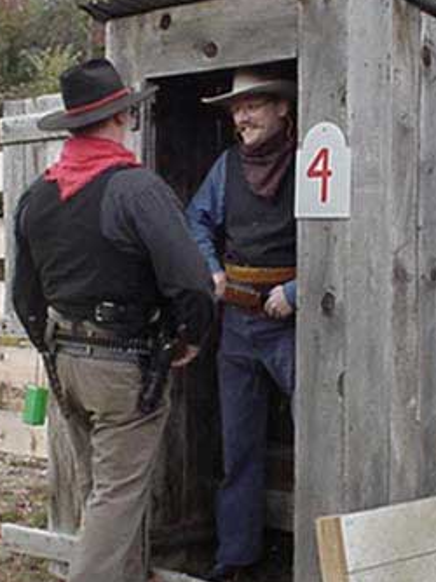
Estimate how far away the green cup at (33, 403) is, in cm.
491.0
